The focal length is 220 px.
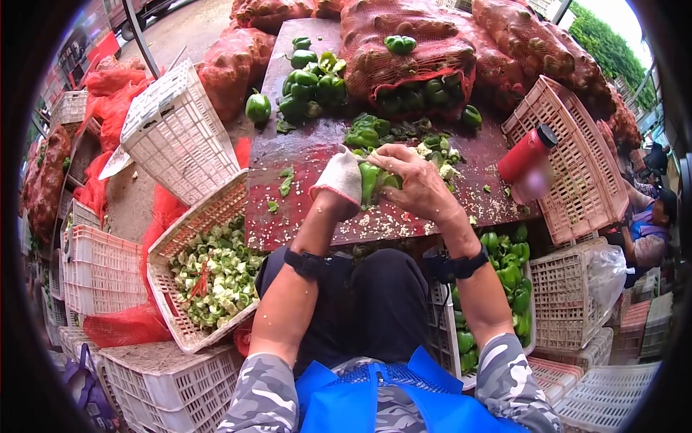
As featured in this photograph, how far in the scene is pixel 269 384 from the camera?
0.201 metres

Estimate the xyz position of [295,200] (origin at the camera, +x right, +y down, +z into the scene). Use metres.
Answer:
(-0.148, -0.026, 0.512)

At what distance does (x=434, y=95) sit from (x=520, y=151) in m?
0.313

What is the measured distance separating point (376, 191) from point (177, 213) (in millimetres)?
828

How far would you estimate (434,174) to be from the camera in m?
0.323

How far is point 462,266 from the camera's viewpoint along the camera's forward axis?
313 millimetres

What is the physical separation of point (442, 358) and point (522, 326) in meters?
0.286

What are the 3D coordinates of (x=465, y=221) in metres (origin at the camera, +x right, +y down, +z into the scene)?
(0.167, 0.015, 0.314)

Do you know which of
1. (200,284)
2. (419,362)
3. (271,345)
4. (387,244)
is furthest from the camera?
(387,244)

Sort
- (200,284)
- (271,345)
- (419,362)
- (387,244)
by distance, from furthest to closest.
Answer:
(387,244)
(200,284)
(419,362)
(271,345)

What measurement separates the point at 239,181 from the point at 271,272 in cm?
37.1

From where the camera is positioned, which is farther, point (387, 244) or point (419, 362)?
point (387, 244)

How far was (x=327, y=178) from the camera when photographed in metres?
0.347

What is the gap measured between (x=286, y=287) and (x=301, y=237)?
79 millimetres

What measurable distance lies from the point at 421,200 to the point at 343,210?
0.127 meters

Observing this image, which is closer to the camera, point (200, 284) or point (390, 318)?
point (390, 318)

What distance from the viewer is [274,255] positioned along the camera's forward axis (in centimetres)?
38.1

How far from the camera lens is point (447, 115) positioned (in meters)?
0.626

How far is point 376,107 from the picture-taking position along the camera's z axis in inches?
23.00

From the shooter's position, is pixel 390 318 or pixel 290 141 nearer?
pixel 390 318

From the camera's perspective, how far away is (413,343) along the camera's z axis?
1.198ft

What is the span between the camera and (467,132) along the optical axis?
627 millimetres

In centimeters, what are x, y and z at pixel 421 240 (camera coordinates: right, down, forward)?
(23.6, 10.8, 79.4)
